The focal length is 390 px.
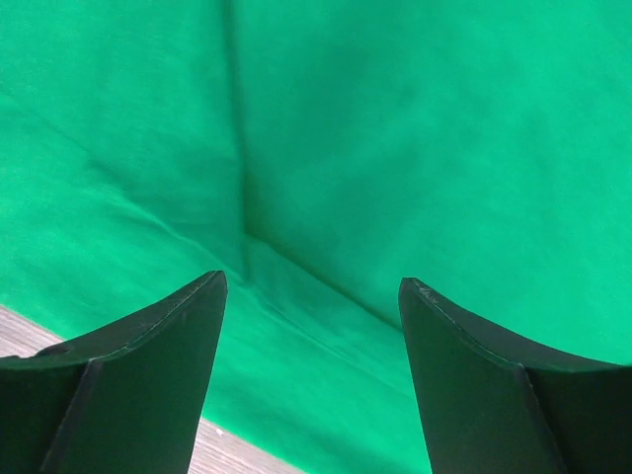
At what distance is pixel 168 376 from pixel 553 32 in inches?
7.98

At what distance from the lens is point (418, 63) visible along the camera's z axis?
17.1cm

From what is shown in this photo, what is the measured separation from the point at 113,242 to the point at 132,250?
0.033 feet

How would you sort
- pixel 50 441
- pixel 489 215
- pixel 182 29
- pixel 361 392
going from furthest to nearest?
1. pixel 361 392
2. pixel 489 215
3. pixel 182 29
4. pixel 50 441

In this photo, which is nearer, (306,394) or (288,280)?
(288,280)

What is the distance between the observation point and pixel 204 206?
0.599ft

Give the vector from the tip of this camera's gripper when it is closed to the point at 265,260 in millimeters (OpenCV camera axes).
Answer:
(-23, -6, 39)

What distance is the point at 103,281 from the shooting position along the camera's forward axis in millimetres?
195

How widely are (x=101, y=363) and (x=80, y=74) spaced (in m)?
0.155

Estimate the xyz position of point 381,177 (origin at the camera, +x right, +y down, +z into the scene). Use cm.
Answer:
(3.0, -2.8, 18.4)

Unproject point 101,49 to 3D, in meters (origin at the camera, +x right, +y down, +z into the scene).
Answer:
(-0.094, -0.081, 0.166)

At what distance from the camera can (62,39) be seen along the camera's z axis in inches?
6.47

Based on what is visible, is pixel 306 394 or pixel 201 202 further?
pixel 306 394

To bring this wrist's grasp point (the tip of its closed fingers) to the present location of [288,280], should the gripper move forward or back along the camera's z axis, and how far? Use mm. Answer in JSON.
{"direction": "forward", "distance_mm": 45}

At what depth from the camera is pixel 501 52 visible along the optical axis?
171 millimetres

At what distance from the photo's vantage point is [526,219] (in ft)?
0.626

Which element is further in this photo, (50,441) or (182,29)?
(182,29)

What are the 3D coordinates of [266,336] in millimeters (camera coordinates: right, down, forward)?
(-27, 53, 204)

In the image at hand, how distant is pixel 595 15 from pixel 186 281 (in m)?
0.225

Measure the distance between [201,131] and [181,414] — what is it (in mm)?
121

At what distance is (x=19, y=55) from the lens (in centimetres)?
16.5

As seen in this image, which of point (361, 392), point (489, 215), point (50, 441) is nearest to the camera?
point (50, 441)

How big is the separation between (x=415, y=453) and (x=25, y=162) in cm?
25.8

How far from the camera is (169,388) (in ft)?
0.307

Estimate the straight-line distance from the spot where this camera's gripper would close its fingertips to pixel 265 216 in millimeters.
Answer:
52

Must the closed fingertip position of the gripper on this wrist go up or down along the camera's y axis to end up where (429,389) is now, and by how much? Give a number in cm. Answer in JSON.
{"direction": "down", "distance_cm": 2.5}

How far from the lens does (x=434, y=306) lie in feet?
0.348
